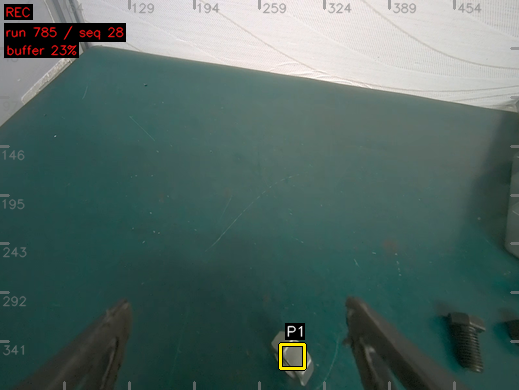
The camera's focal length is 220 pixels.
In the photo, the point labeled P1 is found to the right of the gripper.
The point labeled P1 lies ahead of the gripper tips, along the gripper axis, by 0.4 in.
